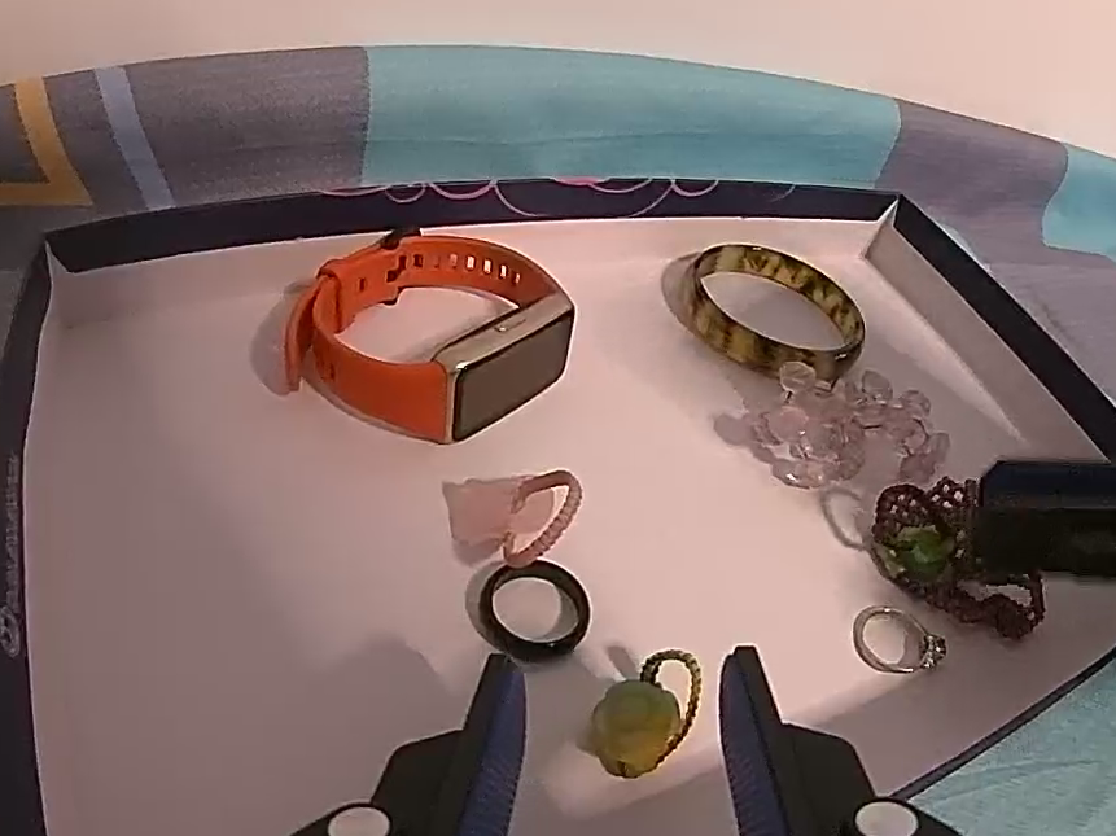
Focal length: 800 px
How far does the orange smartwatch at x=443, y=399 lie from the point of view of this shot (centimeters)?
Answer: 17.0
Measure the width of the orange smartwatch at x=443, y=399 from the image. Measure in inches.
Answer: 2.6
